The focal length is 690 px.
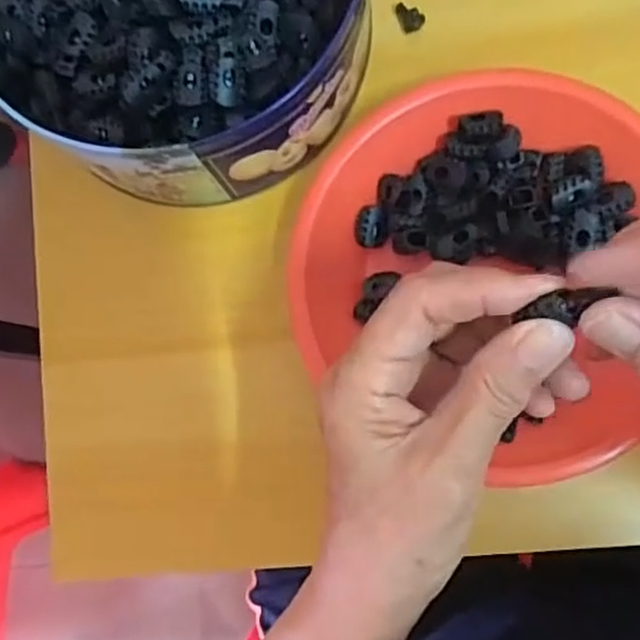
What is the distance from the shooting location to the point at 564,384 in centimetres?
24.6

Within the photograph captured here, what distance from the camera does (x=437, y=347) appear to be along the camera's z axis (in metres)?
0.259

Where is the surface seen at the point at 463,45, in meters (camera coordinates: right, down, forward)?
(0.079, -0.150, 0.385)

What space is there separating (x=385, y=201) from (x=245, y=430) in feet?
0.465

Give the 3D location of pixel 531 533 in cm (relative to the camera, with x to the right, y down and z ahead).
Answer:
(10.3, 10.4, 33.6)

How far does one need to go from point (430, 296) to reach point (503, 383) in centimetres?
3.7

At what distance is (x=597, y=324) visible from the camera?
0.691 feet

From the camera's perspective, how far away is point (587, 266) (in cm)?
21.1

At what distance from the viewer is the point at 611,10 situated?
1.216 feet

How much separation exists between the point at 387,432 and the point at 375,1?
25.7 cm

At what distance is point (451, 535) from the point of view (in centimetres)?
22.8

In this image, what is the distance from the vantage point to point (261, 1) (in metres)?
0.342

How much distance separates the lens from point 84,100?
349mm

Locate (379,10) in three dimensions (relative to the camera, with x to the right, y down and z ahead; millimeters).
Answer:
(33, -167, 380)

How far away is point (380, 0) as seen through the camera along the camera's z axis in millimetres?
381

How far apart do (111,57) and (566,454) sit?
285mm

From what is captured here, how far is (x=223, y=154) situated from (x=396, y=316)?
0.144m

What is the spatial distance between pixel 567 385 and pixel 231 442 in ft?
0.622
